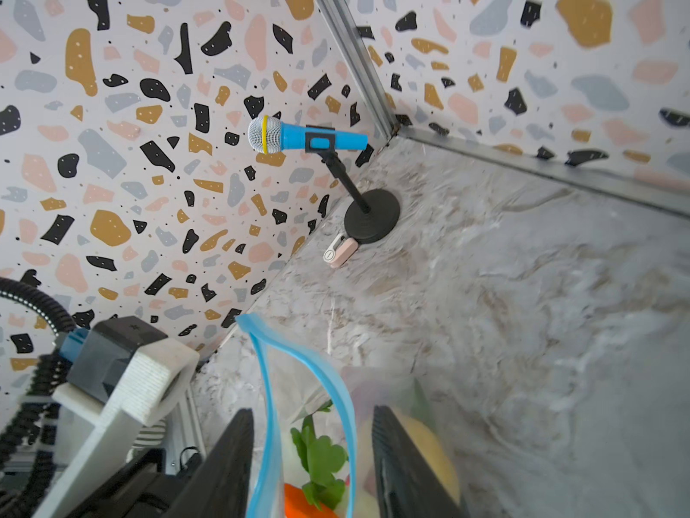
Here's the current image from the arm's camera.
Which of these two is further from the camera: pixel x=406, y=101, pixel x=566, y=330? Tell me briefly.
Answer:
Comparing how far pixel x=406, y=101 and pixel x=566, y=330 are from the camera, the farther is pixel x=406, y=101.
Pixel x=441, y=83 from pixel x=406, y=101, distance? Report lengths in cm. Tell me briefly.
Answer:
As the crow flies, pixel x=441, y=83 to pixel x=406, y=101 is 11 cm.
In this picture, how far from the camera is pixel x=600, y=361? Report lengths in cm. Tell me briefly.
Answer:
Along the camera's viewing axis, pixel x=600, y=361 is 34 cm out.
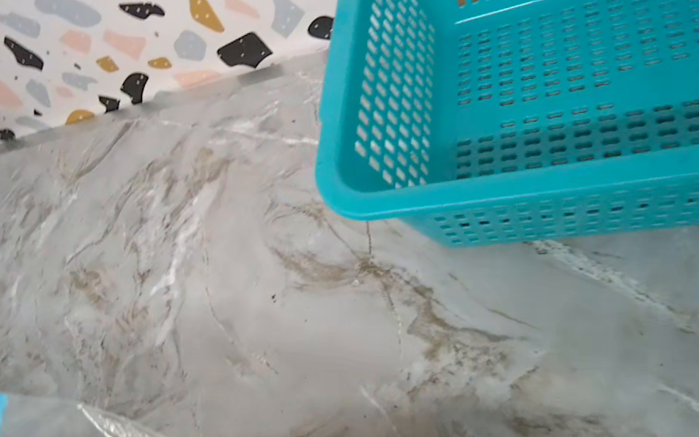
Which of these two is further from the camera: pixel x=143, y=351, pixel x=627, y=205? Tell me briefly.
Answer:
Comparing how far pixel x=143, y=351 and pixel x=627, y=205 are from the camera, the farther is pixel x=143, y=351.
Pixel x=143, y=351 from pixel x=280, y=347, distance? Report lengths in cm. Tell me briefly.
Answer:
As the crow flies, pixel x=143, y=351 to pixel x=280, y=347 is 13 cm.
In this picture, how far from the camera is pixel x=59, y=244? Report lengths in cm. Tell me briefly.
Answer:
Along the camera's viewing axis, pixel x=59, y=244 is 50 cm out.
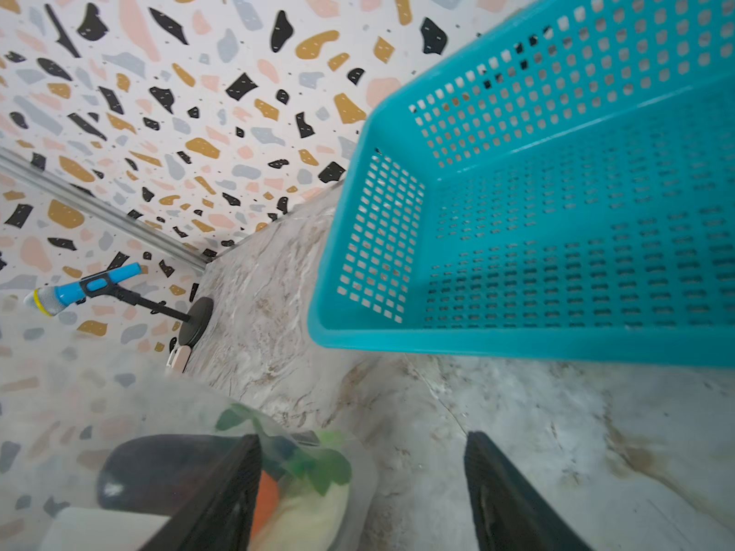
Which of these two is further from the camera: pixel x=579, y=197, pixel x=274, y=227? Tell me briefly.
Answer:
Comparing how far pixel x=579, y=197 and pixel x=274, y=227 are from the camera, the farther is pixel x=274, y=227.
Pixel x=604, y=424 from pixel x=274, y=227, distance? Report lengths in cm. Tell me briefly.
Answer:
As the crow flies, pixel x=604, y=424 to pixel x=274, y=227 is 61 cm.
In this picture, how far from the camera is pixel x=667, y=219? Report lengths in cm. Tell me briefly.
Answer:
Along the camera's viewing axis, pixel x=667, y=219 is 21 cm out.
